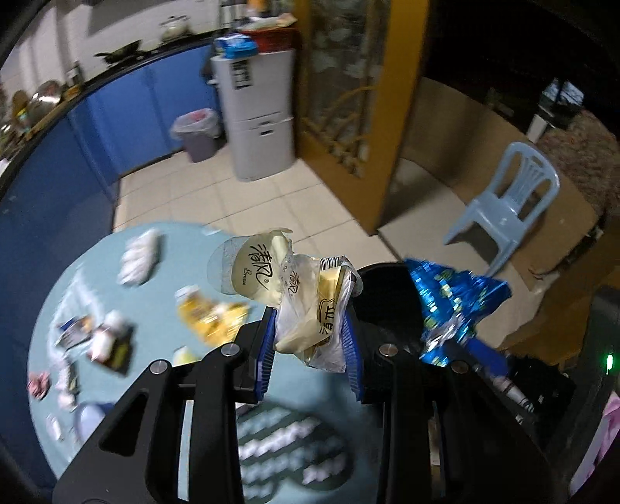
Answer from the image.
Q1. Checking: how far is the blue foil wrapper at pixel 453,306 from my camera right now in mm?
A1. Around 148 millimetres

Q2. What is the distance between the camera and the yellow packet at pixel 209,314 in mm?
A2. Around 225 millimetres

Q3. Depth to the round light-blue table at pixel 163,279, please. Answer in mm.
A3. Around 265 millimetres

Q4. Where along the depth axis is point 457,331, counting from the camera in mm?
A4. Around 150 millimetres

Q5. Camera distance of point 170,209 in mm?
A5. Around 1159 millimetres

